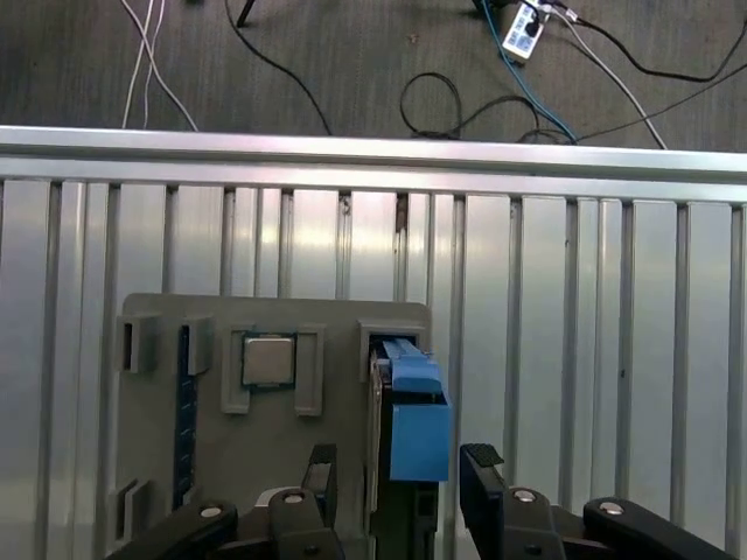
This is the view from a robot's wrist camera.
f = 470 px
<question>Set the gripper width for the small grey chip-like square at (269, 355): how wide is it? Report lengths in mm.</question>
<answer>Something like 31 mm.</answer>
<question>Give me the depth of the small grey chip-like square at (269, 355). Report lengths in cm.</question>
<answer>Close to 30.1 cm.</answer>
